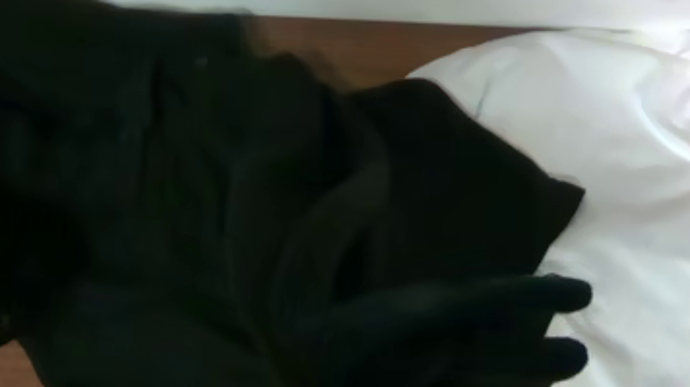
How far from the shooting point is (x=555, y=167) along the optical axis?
18.11 inches

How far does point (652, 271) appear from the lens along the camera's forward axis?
0.399 m

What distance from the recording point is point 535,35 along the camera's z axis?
499mm

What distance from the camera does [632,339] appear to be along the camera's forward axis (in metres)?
0.377

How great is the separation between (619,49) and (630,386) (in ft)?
0.892

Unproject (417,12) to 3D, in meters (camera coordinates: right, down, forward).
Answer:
(0.058, -0.144, 0.501)

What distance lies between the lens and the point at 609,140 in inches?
18.63

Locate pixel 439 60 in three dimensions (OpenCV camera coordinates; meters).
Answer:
(0.074, -0.104, 0.493)

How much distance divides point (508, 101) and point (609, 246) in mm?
133

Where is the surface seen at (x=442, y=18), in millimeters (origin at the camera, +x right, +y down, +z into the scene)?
(80, -141, 509)

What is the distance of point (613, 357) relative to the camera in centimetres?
37.1

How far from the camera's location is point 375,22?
0.510 metres

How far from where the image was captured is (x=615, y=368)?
368mm

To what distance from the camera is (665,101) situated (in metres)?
0.490
